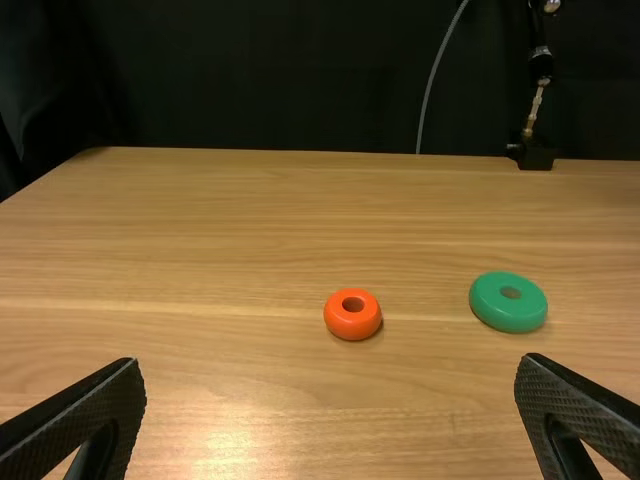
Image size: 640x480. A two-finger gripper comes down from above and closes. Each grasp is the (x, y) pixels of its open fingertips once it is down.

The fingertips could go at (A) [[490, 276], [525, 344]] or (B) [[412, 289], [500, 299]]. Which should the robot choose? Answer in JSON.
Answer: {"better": "A", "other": "finger_hits_object"}

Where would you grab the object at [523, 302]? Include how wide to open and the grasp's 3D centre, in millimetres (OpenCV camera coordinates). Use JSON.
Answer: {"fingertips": [[456, 289], [558, 326]], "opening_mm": 79, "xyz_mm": [146, 56, 314]}

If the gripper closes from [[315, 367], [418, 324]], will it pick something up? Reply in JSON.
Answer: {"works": false, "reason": "slips"}

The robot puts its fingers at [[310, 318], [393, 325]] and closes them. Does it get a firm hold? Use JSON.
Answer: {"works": true}

